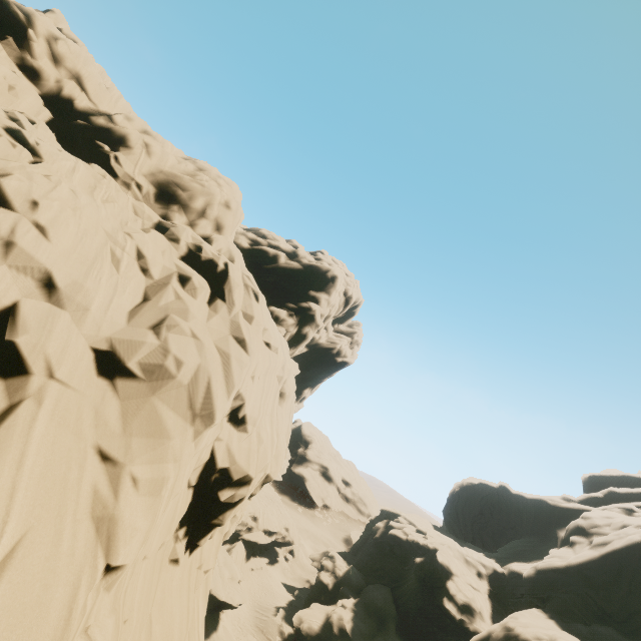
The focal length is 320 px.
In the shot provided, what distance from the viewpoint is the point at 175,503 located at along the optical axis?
1195 centimetres

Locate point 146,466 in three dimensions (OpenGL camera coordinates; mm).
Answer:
(-5371, -4504, -9906)

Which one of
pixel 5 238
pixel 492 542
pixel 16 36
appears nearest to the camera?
pixel 5 238

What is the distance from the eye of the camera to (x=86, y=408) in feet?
32.3

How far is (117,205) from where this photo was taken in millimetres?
17453

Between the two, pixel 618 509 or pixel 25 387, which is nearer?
pixel 25 387

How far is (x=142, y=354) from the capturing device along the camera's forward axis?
11891 mm

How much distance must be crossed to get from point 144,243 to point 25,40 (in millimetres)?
18958

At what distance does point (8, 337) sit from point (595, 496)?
7406 cm

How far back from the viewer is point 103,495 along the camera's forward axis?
8.76 meters

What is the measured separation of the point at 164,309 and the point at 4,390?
19.7ft

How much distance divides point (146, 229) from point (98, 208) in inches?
104

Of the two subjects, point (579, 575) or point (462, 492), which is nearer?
point (579, 575)

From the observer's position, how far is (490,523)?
5812 centimetres

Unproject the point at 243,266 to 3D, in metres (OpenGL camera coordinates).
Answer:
(-4.89, 3.42, -20.47)

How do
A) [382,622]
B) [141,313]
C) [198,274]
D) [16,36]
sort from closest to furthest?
[141,313]
[198,274]
[16,36]
[382,622]

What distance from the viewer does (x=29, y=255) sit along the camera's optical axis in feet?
34.1

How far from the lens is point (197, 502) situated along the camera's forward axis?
1451 centimetres

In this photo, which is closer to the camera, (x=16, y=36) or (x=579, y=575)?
(x=16, y=36)

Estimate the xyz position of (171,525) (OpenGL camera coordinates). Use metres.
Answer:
(-5.64, -7.77, -12.16)

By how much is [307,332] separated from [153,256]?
23901 mm

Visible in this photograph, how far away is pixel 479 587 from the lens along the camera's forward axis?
39.6 meters

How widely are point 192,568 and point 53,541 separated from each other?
30.8 ft
